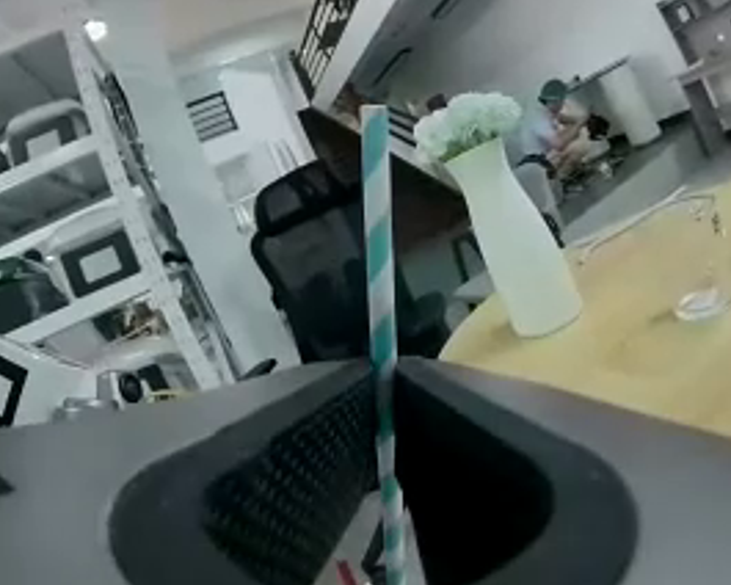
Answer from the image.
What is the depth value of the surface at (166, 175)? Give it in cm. 155.8cm
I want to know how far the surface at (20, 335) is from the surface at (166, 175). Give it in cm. 79.6cm
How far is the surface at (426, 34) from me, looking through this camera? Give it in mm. 4868mm
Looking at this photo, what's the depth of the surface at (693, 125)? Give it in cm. 265.2cm
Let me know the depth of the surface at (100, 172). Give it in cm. 132.5cm
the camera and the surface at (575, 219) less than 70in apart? no
